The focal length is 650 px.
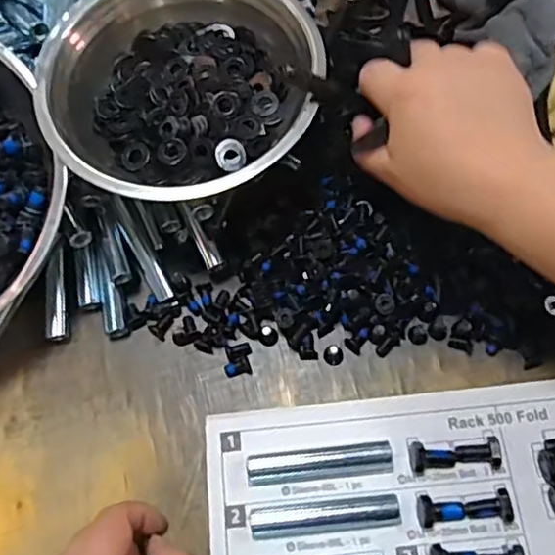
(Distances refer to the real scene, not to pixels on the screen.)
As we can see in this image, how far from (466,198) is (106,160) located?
0.241 m

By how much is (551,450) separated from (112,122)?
0.357 m

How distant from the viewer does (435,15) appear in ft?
1.738

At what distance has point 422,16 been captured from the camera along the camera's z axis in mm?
534

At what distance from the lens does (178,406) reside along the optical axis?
438mm

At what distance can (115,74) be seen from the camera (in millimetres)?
465

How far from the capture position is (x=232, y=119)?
44.8 centimetres

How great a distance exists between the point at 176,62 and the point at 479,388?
1.014 feet

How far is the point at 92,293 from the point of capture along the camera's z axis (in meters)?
0.462

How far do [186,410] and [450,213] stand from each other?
0.697ft

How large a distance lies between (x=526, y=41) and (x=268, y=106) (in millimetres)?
174

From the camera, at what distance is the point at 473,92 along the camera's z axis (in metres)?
0.346

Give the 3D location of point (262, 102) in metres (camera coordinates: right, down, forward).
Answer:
(-0.011, -0.126, 0.449)

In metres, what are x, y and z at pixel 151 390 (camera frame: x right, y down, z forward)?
(-0.085, 0.073, 0.444)

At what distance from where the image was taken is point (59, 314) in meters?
0.457

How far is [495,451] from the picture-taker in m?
0.405

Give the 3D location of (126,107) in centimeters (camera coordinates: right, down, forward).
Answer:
(-10.9, -12.4, 45.4)

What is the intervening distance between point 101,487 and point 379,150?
0.901 ft
